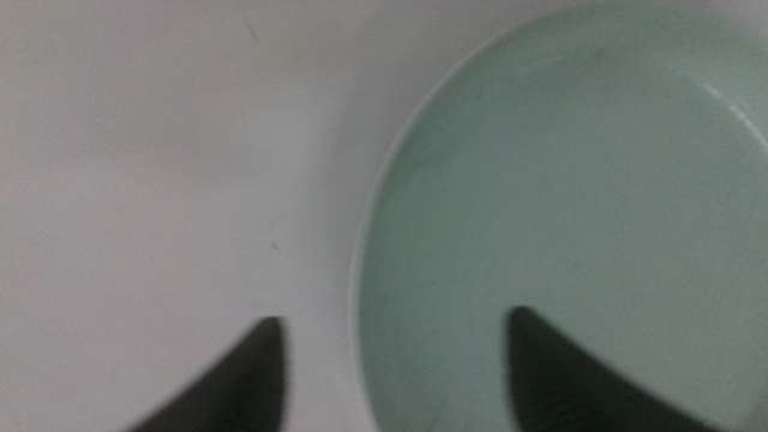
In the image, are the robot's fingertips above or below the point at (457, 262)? Below
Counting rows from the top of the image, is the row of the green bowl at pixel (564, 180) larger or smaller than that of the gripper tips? Smaller
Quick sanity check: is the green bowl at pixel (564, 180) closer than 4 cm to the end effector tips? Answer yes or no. No
